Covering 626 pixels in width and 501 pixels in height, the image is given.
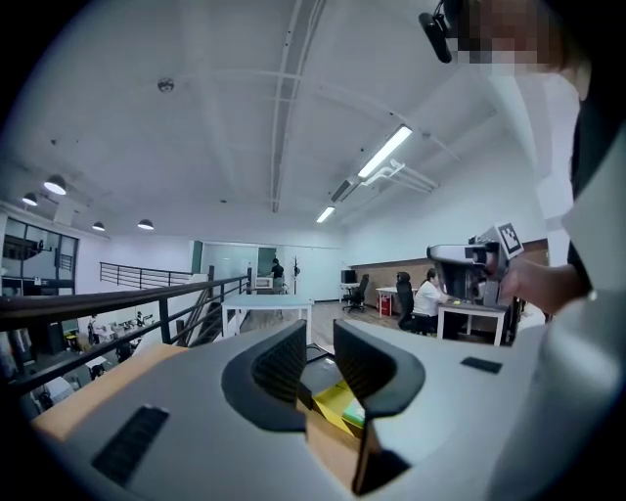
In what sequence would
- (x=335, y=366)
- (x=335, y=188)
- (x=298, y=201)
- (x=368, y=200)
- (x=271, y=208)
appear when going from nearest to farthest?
1. (x=335, y=366)
2. (x=368, y=200)
3. (x=335, y=188)
4. (x=298, y=201)
5. (x=271, y=208)

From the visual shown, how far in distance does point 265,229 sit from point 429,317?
5257 millimetres

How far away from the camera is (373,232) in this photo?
4481mm

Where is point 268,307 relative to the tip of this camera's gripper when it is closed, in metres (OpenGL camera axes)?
(-0.633, -0.712, -1.699)

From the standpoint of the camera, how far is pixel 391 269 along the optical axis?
149.53 inches

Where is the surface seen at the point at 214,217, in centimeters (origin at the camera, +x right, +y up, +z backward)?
(-370.5, 115.3, -472.0)

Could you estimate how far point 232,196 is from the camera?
434.1 cm

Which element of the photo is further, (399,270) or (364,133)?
(399,270)

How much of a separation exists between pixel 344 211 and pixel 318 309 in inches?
136.42

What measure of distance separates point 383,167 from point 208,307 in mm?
5852

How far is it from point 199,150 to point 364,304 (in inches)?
249.87

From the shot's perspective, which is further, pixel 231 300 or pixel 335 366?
pixel 231 300

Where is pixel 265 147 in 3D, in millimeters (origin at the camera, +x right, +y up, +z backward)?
(-1021, 2057, -2547)

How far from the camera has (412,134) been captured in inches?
70.04

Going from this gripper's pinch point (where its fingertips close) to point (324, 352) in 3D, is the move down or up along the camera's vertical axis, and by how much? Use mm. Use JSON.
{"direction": "down", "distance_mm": 384}

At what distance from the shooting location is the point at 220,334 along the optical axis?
1.83 meters

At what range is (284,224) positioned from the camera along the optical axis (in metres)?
5.47

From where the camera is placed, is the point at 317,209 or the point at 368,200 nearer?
the point at 368,200

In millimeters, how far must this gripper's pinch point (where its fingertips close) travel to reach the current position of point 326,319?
3846

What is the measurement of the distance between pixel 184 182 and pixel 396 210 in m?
5.90

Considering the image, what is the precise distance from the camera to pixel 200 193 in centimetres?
387.0

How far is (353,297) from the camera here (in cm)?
440.0

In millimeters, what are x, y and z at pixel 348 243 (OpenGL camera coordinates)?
(1309, 248, -5894)

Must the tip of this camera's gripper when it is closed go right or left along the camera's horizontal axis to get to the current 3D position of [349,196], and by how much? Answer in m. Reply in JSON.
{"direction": "right", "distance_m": 0.743}

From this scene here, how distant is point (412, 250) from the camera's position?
10.126 feet

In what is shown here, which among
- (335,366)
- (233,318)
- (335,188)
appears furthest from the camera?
(335,188)

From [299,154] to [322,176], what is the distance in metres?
0.89
